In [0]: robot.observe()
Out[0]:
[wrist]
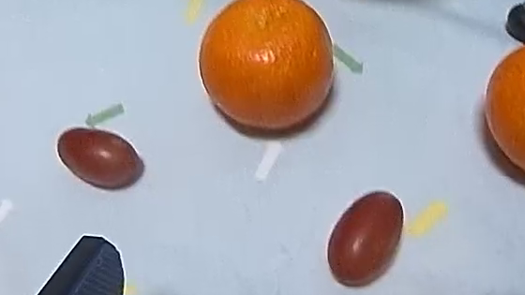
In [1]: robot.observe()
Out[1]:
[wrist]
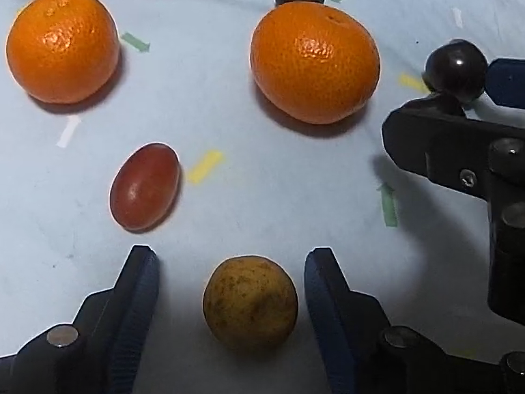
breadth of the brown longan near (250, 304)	0.025m.
